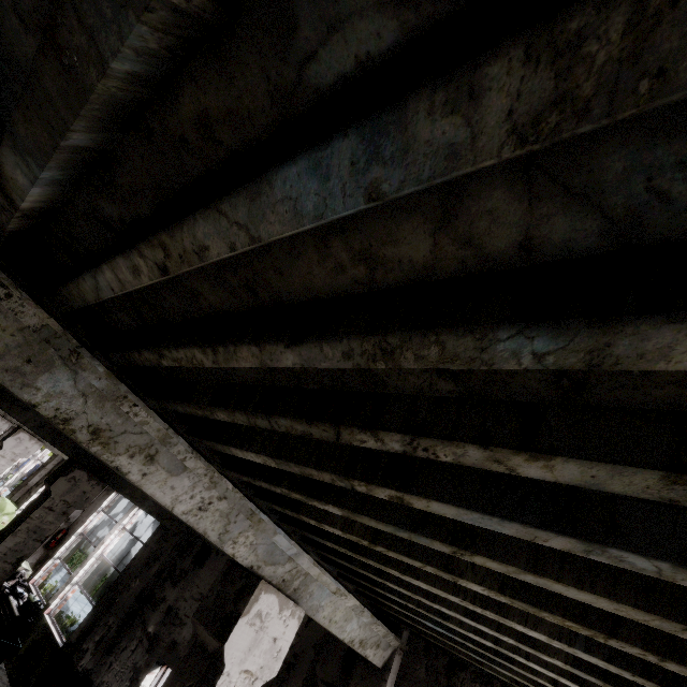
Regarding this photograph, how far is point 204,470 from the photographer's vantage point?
2.76m

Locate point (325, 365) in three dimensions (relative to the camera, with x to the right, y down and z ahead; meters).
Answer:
(-0.07, 0.08, 1.32)

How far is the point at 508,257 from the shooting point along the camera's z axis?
884 mm

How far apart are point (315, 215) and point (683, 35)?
668 millimetres

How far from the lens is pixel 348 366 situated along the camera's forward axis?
1251mm

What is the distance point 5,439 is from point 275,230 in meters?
14.3

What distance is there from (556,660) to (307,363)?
308cm

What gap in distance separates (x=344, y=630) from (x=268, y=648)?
1379mm

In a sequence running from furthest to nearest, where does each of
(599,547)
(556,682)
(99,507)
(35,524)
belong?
(99,507)
(35,524)
(556,682)
(599,547)

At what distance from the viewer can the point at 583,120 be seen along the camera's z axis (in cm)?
52

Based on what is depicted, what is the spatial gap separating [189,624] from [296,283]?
339 inches

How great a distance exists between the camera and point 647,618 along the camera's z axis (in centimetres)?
147

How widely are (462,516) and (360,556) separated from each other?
2041mm

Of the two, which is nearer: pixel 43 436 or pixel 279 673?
pixel 279 673

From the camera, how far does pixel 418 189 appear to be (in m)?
0.79

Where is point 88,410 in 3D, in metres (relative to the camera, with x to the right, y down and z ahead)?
(-1.68, 0.44, 2.26)

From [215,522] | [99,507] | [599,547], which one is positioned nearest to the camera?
[599,547]

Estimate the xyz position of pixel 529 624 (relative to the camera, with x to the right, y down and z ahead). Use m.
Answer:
(1.27, 1.92, 2.34)

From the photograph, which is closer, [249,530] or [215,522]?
[215,522]

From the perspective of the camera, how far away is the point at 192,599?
7.31 meters

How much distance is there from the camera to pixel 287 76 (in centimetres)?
84

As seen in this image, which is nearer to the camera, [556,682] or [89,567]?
[556,682]

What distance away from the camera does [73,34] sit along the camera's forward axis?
33.3 inches
